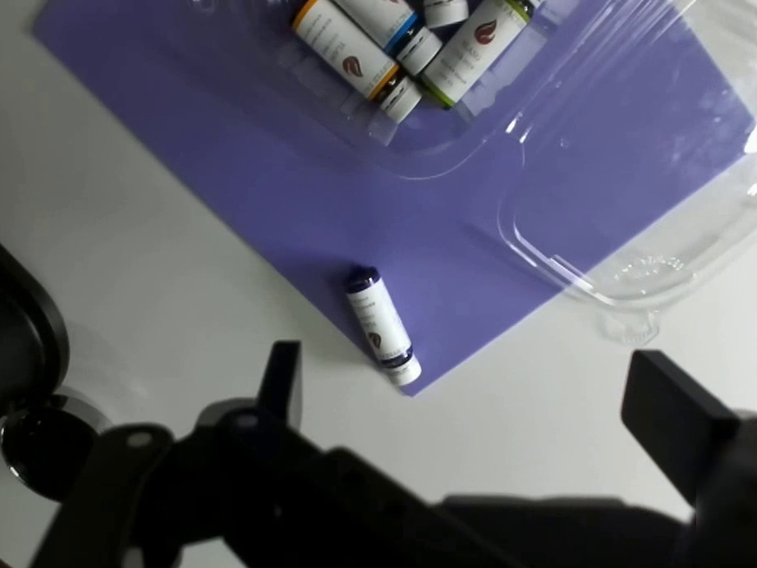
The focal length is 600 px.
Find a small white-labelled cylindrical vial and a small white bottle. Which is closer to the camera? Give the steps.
Small white-labelled cylindrical vial: at (367, 290), depth ≈ 36.6 cm
Small white bottle: at (323, 25), depth ≈ 30.6 cm
Depths: 30.6 < 36.6
Closer to the camera: small white bottle
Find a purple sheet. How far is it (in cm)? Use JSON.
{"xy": [327, 214], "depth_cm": 37.1}
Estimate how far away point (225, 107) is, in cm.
35.2
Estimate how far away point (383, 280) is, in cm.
38.5
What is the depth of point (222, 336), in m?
0.42
